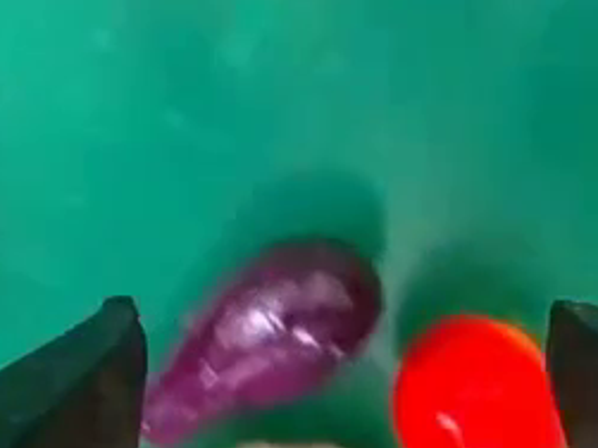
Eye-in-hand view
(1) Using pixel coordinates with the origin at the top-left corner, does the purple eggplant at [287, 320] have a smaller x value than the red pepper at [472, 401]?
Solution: Yes
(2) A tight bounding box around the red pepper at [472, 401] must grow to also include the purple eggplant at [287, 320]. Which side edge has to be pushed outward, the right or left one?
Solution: Left
